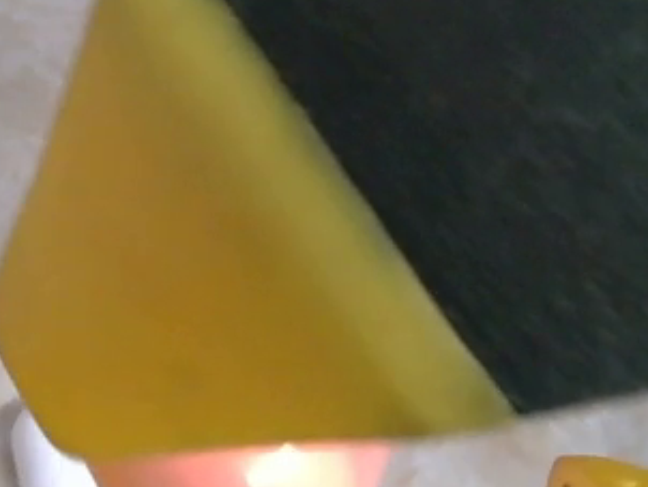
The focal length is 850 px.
Identify the one closer to the camera: the surface at <46, 76> or the surface at <556, 58>.
1. the surface at <46, 76>
2. the surface at <556, 58>
=> 2
How much distance separates the camera from the surface at <46, 445>?
1. 0.284 m
2. 0.174 m
=> 1
does the surface at <466, 99> exceed 0.09 m in distance from the camera
1. No
2. Yes
=> 1
Is the surface at <54, 397> more distant from the camera than 0.08 m?
1. Yes
2. No
=> 2
